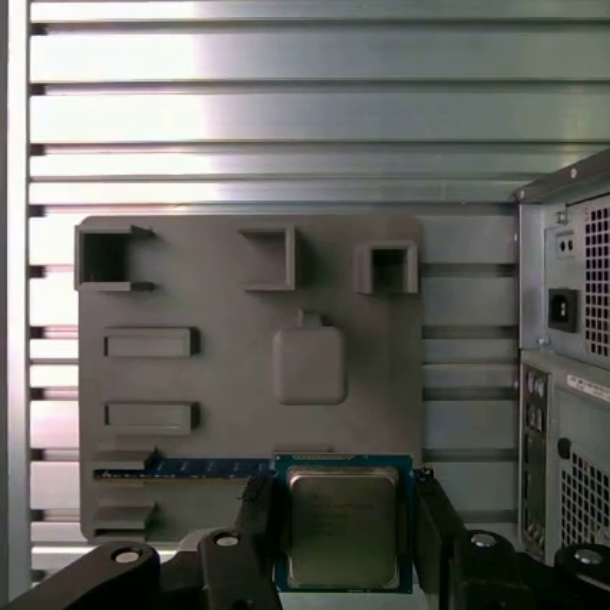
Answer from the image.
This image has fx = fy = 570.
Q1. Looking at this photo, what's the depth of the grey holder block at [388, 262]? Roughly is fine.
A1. Depth: 35 cm.

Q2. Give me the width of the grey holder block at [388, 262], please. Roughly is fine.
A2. Somewhere near 3 cm.

